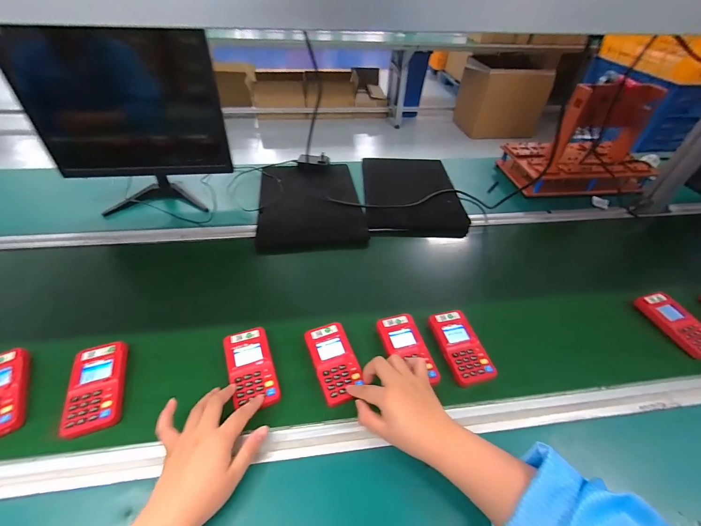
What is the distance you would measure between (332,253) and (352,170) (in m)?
0.33

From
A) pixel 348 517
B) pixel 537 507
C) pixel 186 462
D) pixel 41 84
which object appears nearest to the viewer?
pixel 537 507

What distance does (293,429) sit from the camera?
17.04 inches

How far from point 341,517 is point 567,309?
0.97 m

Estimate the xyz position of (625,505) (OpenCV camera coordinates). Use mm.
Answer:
(276, 243, 322)

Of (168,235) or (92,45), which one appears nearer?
(168,235)

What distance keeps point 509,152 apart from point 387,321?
68.2cm

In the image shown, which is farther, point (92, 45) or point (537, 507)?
point (92, 45)

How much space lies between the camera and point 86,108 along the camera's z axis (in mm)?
1071

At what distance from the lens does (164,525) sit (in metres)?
0.31

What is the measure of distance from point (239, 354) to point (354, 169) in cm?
64.7

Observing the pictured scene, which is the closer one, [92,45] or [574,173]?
[574,173]

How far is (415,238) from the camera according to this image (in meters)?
0.73

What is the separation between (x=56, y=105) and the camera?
1.02 m

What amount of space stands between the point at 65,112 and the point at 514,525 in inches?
59.47

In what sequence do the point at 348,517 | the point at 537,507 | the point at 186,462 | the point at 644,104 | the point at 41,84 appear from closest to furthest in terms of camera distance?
the point at 537,507, the point at 186,462, the point at 348,517, the point at 644,104, the point at 41,84

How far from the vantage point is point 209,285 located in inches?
27.92

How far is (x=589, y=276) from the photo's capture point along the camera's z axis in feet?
3.20

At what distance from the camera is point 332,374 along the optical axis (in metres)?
0.47

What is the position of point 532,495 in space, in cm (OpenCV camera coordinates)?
(18.4, 23.5, 32.4)

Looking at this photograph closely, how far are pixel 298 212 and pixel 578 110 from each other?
0.75 m

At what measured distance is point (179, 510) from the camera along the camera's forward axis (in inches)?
12.61

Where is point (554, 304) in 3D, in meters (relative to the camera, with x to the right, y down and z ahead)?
(0.688, 0.140, 1.082)
